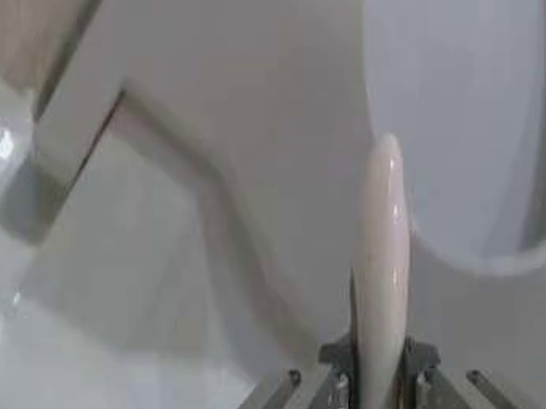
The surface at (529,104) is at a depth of 376 millimetres.
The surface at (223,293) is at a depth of 280 millimetres.
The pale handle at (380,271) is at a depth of 186 millimetres.
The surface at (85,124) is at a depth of 253 millimetres.
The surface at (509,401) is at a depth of 137 millimetres.
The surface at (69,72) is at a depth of 247 millimetres.
